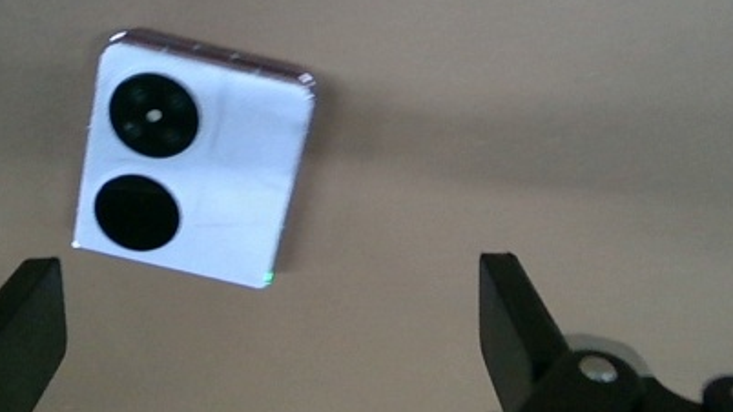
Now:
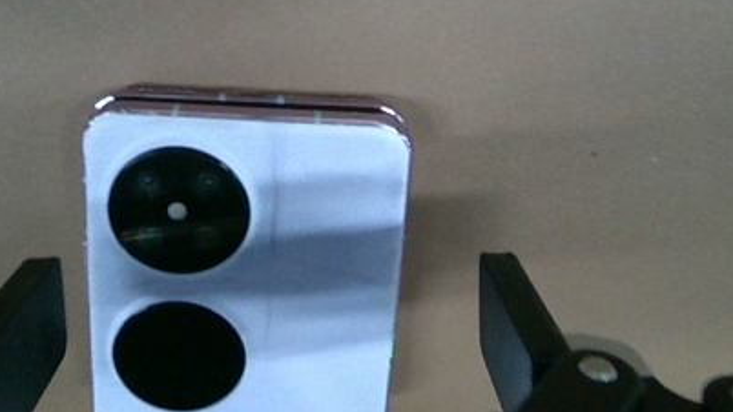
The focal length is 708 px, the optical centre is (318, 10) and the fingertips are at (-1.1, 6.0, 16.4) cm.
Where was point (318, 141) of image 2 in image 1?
[252, 87]
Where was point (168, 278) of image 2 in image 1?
[140, 158]
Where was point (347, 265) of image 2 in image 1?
[257, 172]
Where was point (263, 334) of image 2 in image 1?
[195, 207]
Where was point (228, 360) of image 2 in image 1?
[169, 220]
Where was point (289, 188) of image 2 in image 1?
[228, 115]
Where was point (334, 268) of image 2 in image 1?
[249, 172]
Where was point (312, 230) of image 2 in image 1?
[238, 145]
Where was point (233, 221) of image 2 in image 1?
[188, 129]
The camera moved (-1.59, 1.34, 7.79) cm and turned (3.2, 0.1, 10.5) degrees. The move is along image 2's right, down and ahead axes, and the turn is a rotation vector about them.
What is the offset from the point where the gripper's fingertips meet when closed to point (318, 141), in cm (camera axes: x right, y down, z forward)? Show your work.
Match in image 1: (252, 87)
Lens distortion: small
With the camera's turn undone = (252, 87) rotated by (-3.2, -0.1, -10.5) degrees = (269, 138)
Shift in x = 269 - 318 = -49 px
Pixels from centre = 269 - 318 = -49 px
Depth = (focal length · move right - pixels from centre · move ahead) / shift = (708 · (-1.59) - (-49) · 7.79) / (-49) = (-1125.72 - (-381.71)) / (-49) = -744.01 / (-49) = 15.2 cm
Right of the camera = (x - centre x) · depth / focal length = (318 - 318) · 15.2 / 708 = 0.0 cm
Down from the camera = (y - centre y) · depth / focal length = (141 - 10) · 15.2 / 708 = 2.8 cm
From the fingertips = (right, down, depth) - fingertips = (0.0, 2.8, 15.2) - (-1.1, 6.0, 16.4) = (1.1, -3.2, -1.2) cm
Between the fingers? no
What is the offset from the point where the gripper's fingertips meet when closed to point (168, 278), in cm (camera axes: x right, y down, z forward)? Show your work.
Match in image 1: (140, 158)
Lens distortion: small
With the camera's turn undone = (140, 158) rotated by (-3.2, -0.1, -10.5) degrees = (170, 230)
Shift in y = 230 - 278 = -48 px
Pixels from centre = 230 - 10 = 220 px
Depth = (focal length · move down - pixels from centre · move ahead) / shift = (708 · 1.34 - 220 · 7.79) / (-48) = (948.72 - 1713.8) / (-48) = -765.08 / (-48) = 15.9 cm
Right of the camera = (x - centre x) · depth / focal length = (168 - 318) · 15.9 / 708 = -3.4 cm
Down from the camera = (y - centre y) · depth / focal length = (278 - 10) · 15.9 / 708 = 6.0 cm
From the fingertips = (right, down, depth) - fingertips = (-3.4, 6.0, 15.9) - (-1.1, 6.0, 16.4) = (-2.3, 0.0, -0.5) cm
Between the fingers? maybe
